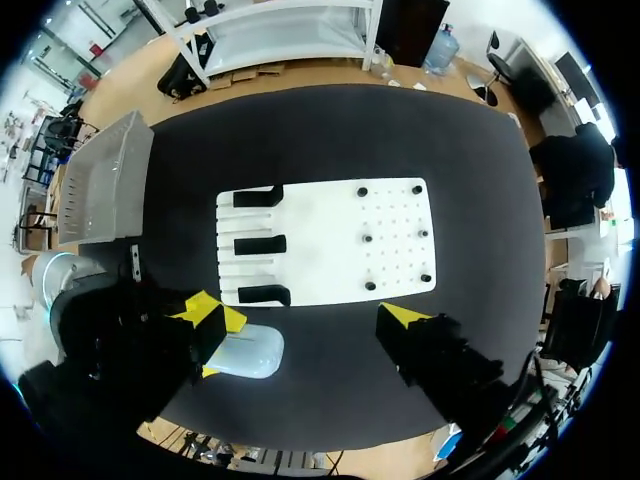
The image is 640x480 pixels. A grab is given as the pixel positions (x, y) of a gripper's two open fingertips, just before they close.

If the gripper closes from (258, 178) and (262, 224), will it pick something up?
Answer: Yes

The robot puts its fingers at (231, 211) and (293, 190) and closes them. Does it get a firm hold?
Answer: Yes

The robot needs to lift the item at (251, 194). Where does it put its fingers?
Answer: [[261, 185], [262, 216]]

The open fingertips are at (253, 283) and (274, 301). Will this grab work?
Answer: No

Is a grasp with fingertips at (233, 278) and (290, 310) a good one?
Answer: Yes

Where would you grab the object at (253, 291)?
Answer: [[267, 276], [269, 307]]

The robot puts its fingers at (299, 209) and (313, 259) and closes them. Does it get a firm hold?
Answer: No

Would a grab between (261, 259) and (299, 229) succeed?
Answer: No

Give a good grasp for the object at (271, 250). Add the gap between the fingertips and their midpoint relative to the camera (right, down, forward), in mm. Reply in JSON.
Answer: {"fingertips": [[262, 229], [264, 263]], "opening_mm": 42, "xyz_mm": [-55, 16, 260]}

